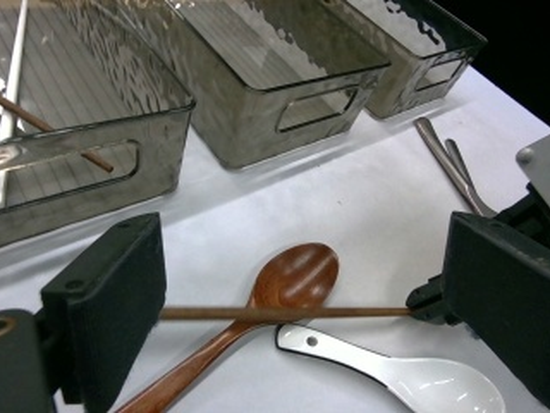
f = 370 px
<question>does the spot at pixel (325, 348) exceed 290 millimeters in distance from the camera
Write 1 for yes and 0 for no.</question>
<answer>0</answer>
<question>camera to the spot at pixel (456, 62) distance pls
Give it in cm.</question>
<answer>40.7 centimeters</answer>
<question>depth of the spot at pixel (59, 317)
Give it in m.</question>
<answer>0.064 meters</answer>
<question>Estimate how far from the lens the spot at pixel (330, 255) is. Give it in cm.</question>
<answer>24.7 centimeters</answer>
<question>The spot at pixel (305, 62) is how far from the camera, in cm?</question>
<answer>38.7 centimeters</answer>
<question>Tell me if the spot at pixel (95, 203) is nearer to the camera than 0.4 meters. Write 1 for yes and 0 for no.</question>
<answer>1</answer>
